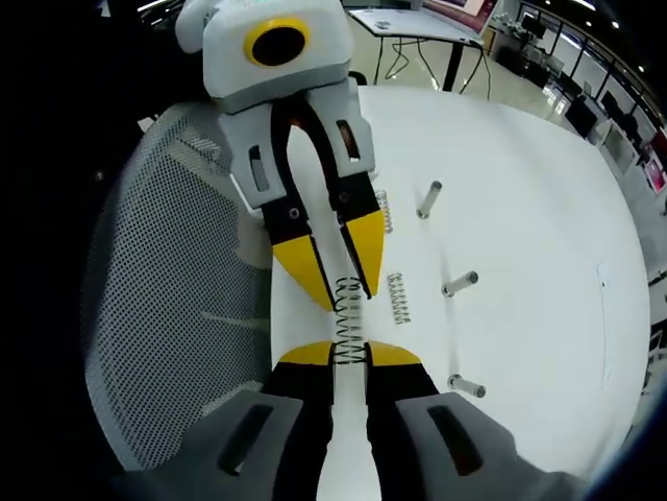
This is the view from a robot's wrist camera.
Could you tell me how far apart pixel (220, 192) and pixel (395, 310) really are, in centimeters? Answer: The distance is about 23 centimeters.
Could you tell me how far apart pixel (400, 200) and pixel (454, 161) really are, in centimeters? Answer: The distance is about 13 centimeters.
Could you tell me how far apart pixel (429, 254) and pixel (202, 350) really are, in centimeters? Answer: The distance is about 26 centimeters.
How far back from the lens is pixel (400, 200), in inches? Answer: About 10 inches.
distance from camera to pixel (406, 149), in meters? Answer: It's about 0.30 meters away.
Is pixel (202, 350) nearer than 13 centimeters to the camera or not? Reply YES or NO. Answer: NO
